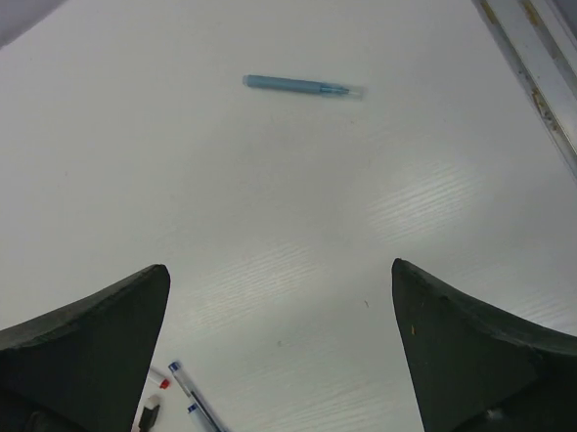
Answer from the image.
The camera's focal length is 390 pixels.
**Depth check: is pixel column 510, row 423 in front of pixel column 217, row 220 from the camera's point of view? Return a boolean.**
true

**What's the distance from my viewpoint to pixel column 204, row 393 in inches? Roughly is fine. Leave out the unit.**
15

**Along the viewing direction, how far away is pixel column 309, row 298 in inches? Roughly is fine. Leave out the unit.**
14

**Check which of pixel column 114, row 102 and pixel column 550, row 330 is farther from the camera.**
pixel column 114, row 102

